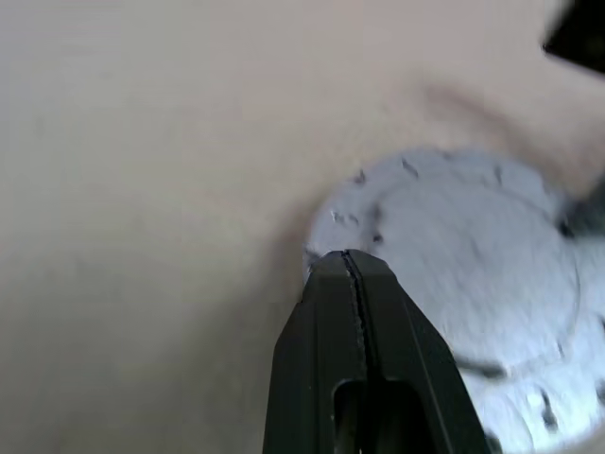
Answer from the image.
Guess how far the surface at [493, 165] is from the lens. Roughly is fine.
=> Its depth is about 13 cm.
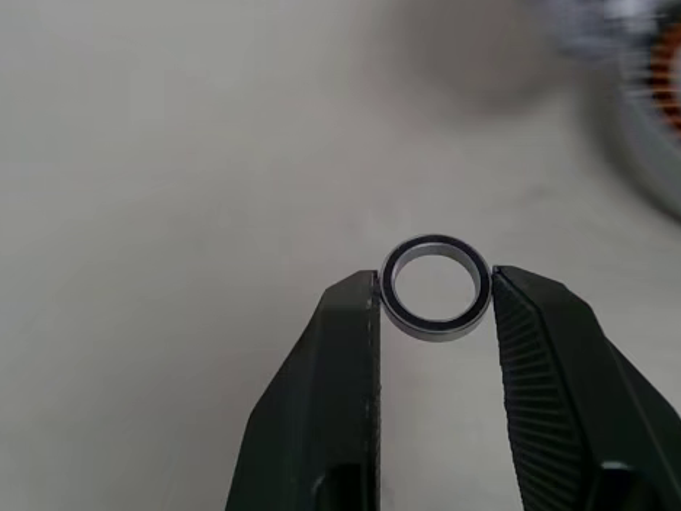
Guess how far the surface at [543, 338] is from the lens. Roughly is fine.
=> Its depth is about 7 cm.
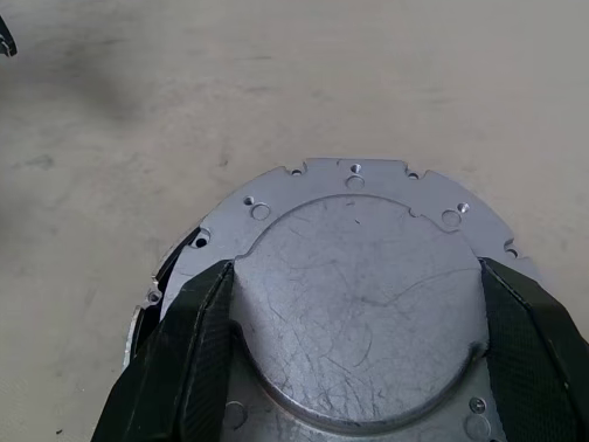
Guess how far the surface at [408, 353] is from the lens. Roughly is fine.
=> Its depth is about 9 cm.
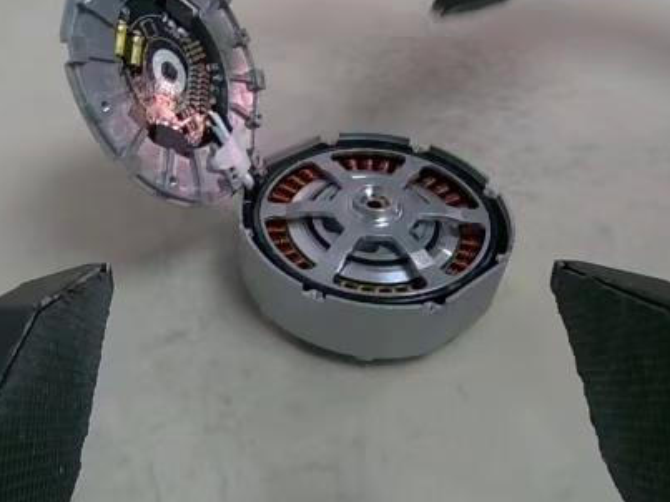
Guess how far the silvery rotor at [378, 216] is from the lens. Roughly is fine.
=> Its depth is about 20 cm.
